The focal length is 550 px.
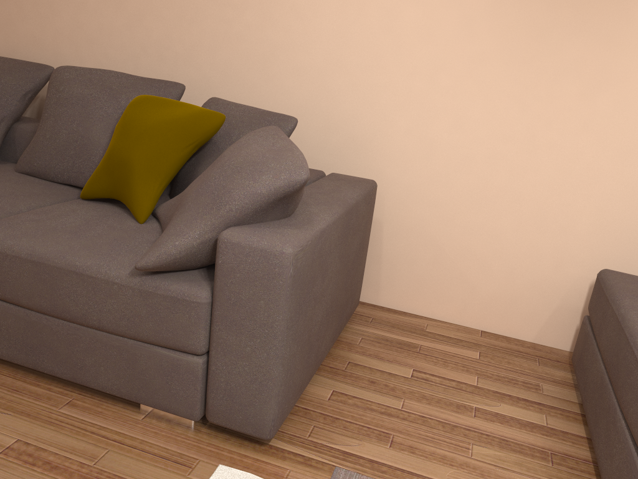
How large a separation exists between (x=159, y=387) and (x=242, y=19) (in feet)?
6.57

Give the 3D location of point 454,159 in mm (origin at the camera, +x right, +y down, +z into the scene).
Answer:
(694, -407, 2831)

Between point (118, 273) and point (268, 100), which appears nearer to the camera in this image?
point (118, 273)

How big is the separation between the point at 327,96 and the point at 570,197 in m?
1.33

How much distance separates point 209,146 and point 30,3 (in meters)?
1.86

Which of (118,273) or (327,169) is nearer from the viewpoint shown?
(118,273)

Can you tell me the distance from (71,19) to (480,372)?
3.03 meters

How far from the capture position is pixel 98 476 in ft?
5.58

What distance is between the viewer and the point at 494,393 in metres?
2.43

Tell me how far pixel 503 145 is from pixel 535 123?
17 cm

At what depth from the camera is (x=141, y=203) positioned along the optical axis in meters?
2.22

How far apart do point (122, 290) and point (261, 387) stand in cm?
57

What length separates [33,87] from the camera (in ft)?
9.93

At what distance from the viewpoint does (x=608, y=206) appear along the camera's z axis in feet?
8.76

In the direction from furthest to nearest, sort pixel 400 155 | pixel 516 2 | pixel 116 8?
pixel 116 8
pixel 400 155
pixel 516 2

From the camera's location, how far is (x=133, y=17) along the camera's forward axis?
3.17 metres

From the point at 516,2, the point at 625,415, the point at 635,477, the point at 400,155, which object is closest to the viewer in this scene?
the point at 635,477

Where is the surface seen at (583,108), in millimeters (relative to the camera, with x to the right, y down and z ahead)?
(1241, -613, 2593)

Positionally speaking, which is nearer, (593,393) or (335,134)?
(593,393)

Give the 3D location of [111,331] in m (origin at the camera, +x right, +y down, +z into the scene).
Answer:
(-0.72, 0.32, 1.92)

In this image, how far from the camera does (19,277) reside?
6.48ft

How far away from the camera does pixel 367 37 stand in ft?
9.19

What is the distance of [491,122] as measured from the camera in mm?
2730
